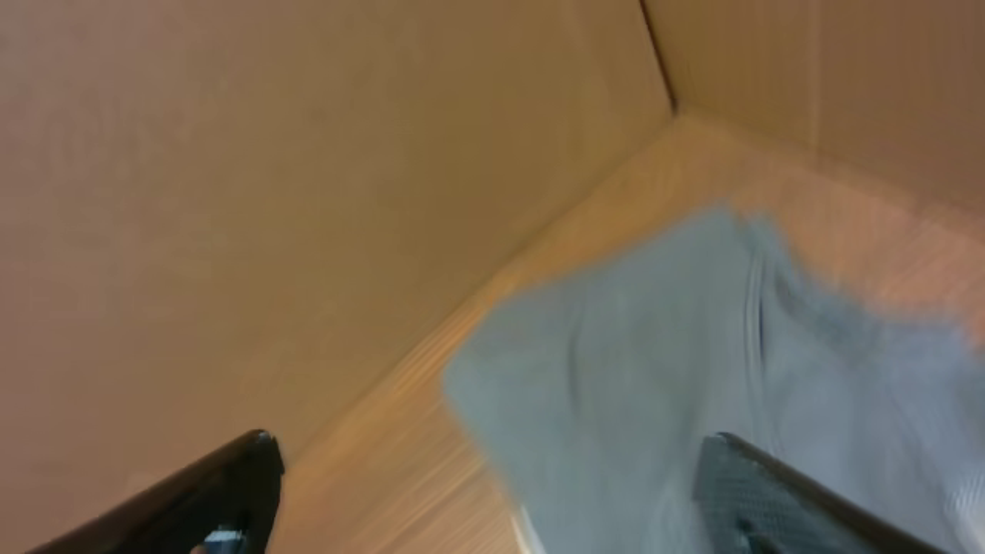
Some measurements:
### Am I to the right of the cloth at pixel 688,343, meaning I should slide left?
No.

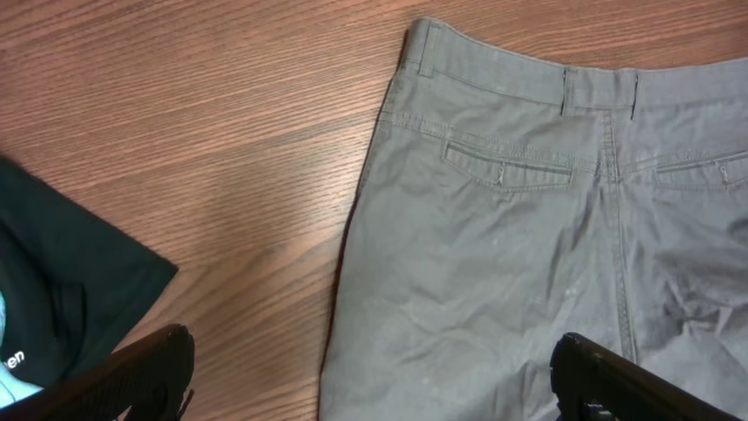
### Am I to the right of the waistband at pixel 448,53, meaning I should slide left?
No.

